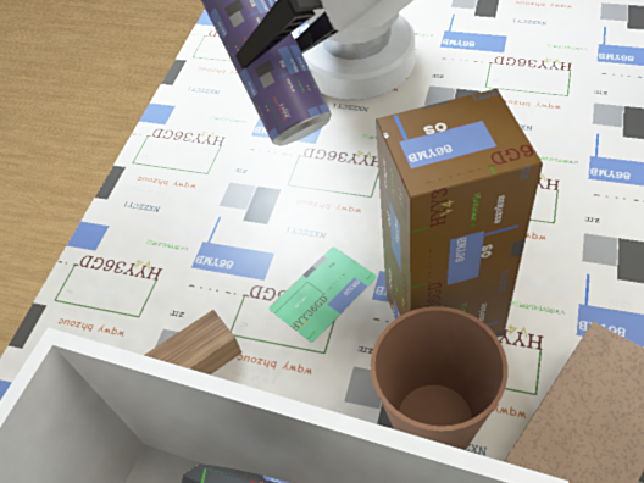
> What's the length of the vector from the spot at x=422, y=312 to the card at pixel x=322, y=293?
0.149 meters
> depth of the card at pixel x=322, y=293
0.600 meters
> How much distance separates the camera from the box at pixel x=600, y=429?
0.454 meters
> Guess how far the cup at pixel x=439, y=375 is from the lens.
0.523 meters
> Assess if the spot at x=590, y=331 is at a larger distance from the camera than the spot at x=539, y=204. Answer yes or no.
no
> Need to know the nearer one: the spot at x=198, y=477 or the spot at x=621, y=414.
the spot at x=198, y=477
